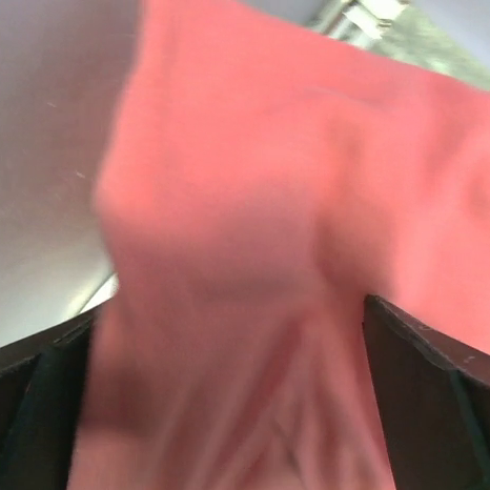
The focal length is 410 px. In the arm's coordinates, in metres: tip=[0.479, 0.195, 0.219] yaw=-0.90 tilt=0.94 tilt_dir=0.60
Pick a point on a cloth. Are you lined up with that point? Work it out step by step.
Cloth: at (292, 174)
Spot straight below the gripper: (252, 301)
Gap right in the picture ~ 0.012 m
Gap up in the picture ~ 0.043 m
Picture right, in the arm's axes = (cos(yaw), sin(yaw)) = (cos(-0.90), sin(-0.90)) = (0.622, -0.783)
Picture up, in the arm's axes = (-sin(yaw), cos(yaw)) = (0.783, 0.622)
Move = gap right * picture right + gap up * picture up = 0.012 * (0.622, -0.783) + 0.043 * (0.783, 0.622) = (0.041, 0.017) m
New position = tip + move = (0.479, 0.195) + (0.041, 0.017) = (0.520, 0.212) m
Distance to move = sqrt(0.041**2 + 0.017**2) = 0.044 m
Lined up (within 0.02 m)? 0.044 >= 0.02, so no
